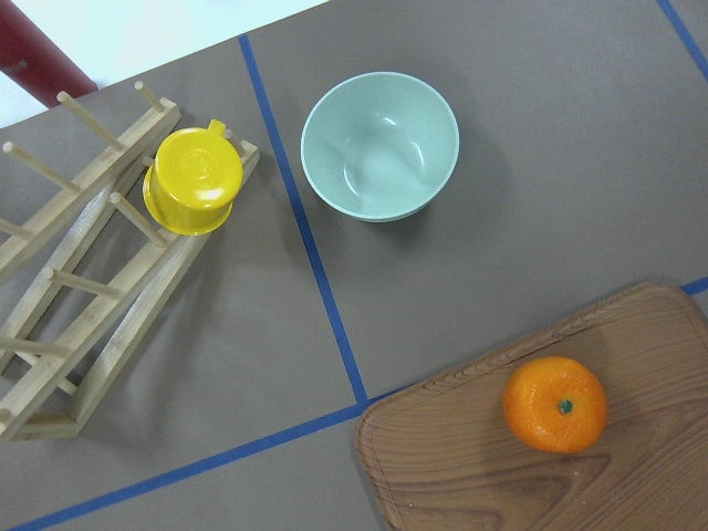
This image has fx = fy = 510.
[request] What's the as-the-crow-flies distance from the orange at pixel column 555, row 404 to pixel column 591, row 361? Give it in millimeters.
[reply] 74 mm.
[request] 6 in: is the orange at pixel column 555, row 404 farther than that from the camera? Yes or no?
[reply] Yes.
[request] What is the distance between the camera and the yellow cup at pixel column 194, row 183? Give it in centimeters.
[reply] 37.8 cm.
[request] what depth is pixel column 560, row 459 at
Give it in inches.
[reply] 15.9 in.
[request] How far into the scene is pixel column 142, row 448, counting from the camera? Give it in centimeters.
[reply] 45.7 cm.
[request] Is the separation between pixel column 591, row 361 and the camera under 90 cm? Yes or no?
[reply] Yes.
